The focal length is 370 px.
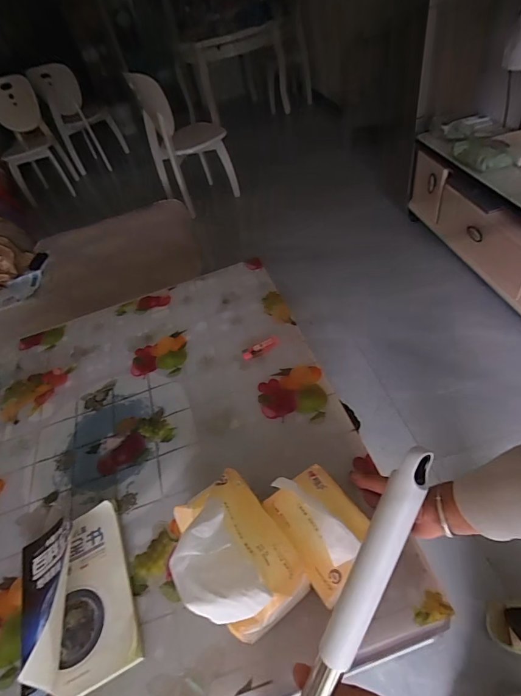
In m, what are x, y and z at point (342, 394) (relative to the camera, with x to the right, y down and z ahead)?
(0.305, 0.173, 1.378)

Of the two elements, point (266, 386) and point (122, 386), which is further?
point (122, 386)

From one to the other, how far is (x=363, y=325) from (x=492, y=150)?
0.863 metres

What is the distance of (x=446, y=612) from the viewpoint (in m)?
0.421

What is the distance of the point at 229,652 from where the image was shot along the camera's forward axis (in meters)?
0.435

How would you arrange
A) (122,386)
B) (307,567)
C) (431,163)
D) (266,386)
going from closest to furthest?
1. (307,567)
2. (266,386)
3. (122,386)
4. (431,163)

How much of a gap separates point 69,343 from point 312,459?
0.627 metres

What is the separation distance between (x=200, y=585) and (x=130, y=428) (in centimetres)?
36.9

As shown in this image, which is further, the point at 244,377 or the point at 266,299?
the point at 266,299

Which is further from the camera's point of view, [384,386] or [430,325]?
[430,325]

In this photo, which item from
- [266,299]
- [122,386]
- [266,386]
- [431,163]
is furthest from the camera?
[431,163]

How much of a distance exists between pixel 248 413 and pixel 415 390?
96.8 cm

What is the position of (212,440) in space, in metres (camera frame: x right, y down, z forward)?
(-0.081, 0.157, 0.624)

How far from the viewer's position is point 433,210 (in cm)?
185.5

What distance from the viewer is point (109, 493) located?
599 mm

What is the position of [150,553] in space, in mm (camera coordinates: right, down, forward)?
(-156, 291, 524)

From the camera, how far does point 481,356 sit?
1.442m

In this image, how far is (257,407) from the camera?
2.136 ft

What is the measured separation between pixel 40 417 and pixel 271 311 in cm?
51.3

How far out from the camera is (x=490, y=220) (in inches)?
57.86

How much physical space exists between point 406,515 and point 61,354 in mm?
809

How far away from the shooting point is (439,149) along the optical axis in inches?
66.72

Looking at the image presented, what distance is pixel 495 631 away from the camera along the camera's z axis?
2.961 ft
